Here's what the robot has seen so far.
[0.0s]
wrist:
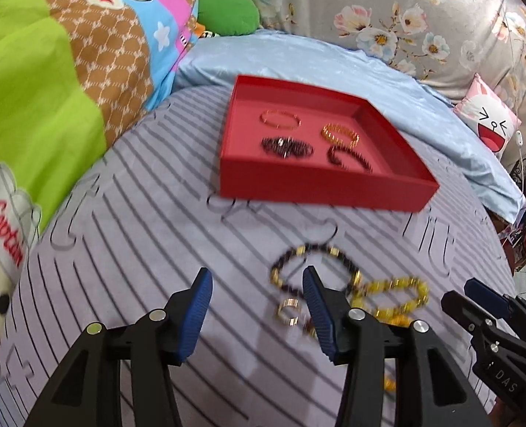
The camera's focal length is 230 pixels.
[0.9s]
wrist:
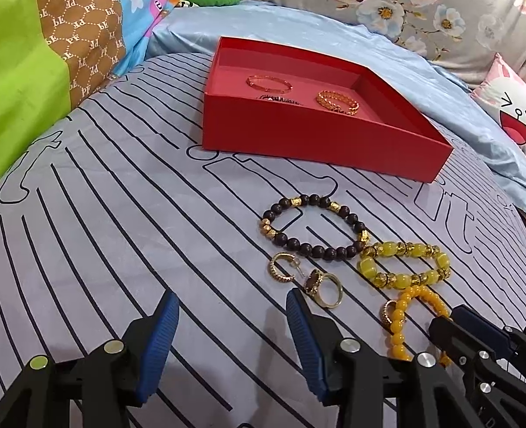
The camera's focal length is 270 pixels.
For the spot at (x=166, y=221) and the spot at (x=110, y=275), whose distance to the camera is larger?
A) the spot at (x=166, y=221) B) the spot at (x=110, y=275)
A
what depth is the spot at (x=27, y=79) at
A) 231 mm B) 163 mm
B
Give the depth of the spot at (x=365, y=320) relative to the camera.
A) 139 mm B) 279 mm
A
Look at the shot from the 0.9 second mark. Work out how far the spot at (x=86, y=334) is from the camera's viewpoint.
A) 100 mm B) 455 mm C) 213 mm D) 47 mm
A
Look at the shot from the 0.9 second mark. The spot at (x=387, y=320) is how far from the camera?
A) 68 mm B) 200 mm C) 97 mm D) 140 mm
D
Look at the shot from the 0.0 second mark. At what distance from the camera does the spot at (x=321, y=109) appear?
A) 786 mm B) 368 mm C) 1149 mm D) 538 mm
B
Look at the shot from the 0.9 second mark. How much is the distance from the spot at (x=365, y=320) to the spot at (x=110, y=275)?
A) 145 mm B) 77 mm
A
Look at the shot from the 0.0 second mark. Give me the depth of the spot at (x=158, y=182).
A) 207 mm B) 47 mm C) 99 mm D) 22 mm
A
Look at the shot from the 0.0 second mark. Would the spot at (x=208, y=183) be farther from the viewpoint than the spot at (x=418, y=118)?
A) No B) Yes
A
